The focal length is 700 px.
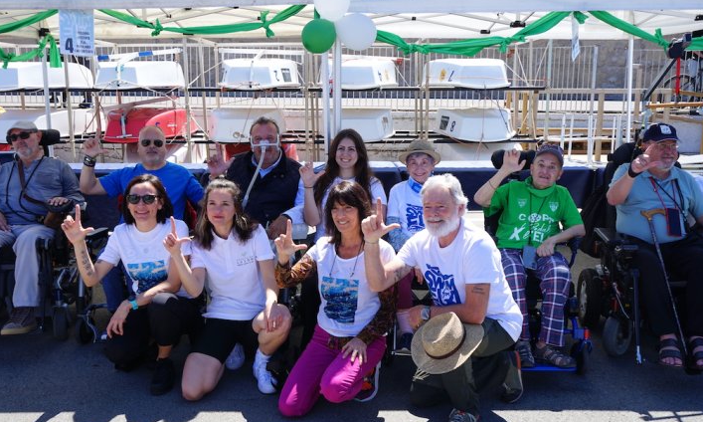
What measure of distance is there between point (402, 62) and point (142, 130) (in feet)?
29.0

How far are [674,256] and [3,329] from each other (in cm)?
375

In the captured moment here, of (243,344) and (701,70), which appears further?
(701,70)

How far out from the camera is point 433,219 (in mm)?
3155

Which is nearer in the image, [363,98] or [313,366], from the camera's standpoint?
[313,366]

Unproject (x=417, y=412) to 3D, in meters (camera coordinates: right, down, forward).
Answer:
(0.31, 0.95, 3.31)

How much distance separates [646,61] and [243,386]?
16196 mm

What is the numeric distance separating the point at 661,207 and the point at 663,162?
0.26 metres

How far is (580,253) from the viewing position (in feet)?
21.4

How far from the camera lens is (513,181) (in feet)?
13.6

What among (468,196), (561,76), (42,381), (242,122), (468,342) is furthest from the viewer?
(561,76)

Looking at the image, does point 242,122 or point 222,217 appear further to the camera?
point 242,122

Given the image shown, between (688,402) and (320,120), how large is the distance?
7.64 meters

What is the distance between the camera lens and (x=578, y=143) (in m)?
11.4

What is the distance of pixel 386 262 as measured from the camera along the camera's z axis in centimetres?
335

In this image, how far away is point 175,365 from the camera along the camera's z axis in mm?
3845

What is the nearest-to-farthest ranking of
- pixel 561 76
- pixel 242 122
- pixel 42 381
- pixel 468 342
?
pixel 468 342 → pixel 42 381 → pixel 242 122 → pixel 561 76

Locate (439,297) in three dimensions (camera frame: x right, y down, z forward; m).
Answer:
(0.41, 0.40, 3.28)

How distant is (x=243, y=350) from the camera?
3794mm

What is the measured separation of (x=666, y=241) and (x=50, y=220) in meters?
3.67

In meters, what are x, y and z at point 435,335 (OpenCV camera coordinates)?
(0.36, 0.54, 3.01)

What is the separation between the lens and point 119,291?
163 inches

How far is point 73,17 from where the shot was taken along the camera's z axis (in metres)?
4.67
